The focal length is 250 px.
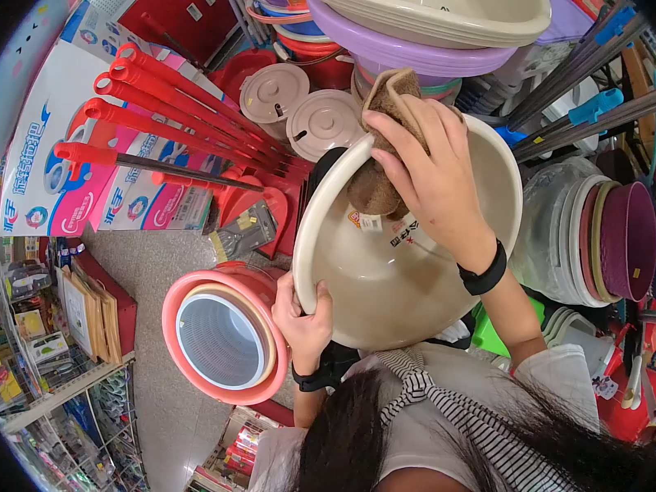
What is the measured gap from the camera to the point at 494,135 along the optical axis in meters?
0.218

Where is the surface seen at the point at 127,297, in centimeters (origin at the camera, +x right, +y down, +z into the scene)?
(-104.2, 26.7, 97.4)

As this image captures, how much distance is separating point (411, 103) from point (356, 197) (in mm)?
124

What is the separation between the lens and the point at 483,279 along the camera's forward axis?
21.6cm

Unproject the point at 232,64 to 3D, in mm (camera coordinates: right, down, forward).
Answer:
(-383, -713, 748)

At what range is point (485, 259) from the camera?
205mm

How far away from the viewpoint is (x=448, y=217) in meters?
0.188

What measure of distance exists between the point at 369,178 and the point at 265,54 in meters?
0.883

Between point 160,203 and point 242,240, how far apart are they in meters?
0.342

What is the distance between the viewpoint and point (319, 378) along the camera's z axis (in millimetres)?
303

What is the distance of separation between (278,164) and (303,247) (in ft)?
2.185

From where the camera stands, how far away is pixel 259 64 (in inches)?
30.00

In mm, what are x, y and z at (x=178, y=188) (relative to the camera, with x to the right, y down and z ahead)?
(-449, -169, 645)

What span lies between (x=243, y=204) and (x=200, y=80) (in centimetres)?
49.5

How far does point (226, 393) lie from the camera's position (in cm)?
51.1

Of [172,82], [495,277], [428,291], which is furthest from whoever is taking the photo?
[428,291]

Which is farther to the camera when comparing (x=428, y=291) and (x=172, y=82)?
(x=428, y=291)

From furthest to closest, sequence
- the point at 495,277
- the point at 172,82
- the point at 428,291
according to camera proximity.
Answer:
1. the point at 428,291
2. the point at 172,82
3. the point at 495,277

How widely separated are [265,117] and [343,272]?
0.515 meters

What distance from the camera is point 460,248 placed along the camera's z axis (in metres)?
0.205

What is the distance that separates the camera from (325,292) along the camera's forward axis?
0.934 ft

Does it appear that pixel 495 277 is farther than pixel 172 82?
No

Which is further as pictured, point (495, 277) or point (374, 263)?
point (374, 263)
